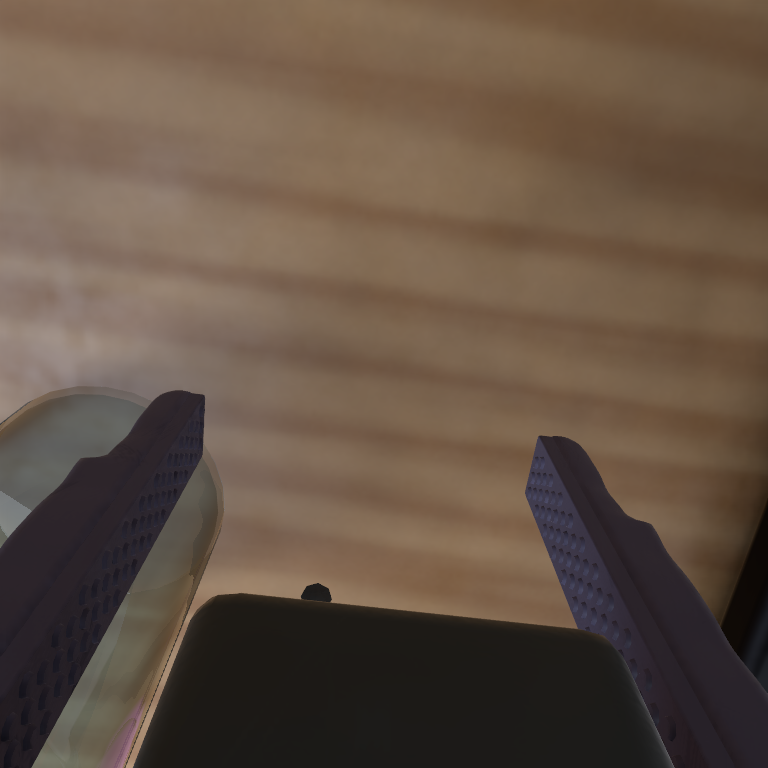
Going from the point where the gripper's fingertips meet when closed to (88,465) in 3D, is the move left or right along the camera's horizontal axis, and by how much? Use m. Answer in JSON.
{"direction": "left", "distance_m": 0.050}

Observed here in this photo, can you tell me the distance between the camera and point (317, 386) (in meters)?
0.325

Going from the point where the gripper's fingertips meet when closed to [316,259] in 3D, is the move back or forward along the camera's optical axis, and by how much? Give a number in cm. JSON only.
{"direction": "forward", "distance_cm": 13.6}

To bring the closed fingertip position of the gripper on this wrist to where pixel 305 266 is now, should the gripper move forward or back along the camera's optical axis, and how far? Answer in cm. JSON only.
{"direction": "forward", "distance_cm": 13.7}

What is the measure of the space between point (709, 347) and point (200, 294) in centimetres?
23.8

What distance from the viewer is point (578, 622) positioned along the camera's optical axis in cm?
12.6

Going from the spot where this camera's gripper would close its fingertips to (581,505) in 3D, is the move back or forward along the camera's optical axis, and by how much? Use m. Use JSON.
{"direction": "back", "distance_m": 0.033}

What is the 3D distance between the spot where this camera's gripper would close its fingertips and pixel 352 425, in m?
0.165

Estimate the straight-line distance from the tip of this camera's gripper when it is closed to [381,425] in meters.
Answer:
0.165

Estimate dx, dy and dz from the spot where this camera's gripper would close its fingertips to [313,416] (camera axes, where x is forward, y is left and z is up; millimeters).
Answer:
(163, 31, -1)

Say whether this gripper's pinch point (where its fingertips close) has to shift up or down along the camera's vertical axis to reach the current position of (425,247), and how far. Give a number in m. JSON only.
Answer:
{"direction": "up", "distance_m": 0.076}

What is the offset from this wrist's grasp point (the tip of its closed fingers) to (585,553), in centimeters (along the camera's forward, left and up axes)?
(-4.2, -4.1, -1.6)

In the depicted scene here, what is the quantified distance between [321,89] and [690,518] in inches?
10.83

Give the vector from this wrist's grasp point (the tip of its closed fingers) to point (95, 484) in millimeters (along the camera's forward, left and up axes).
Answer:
(-50, 47, -2)

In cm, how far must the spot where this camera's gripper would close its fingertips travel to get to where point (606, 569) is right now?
6.9

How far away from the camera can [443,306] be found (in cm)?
31.2

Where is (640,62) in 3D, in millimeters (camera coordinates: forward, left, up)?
(276, -104, 131)

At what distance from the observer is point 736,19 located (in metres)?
0.271

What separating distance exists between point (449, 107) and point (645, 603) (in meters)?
0.230

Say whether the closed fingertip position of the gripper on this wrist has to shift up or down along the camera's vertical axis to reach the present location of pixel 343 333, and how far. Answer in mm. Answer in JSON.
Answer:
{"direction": "up", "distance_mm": 39}
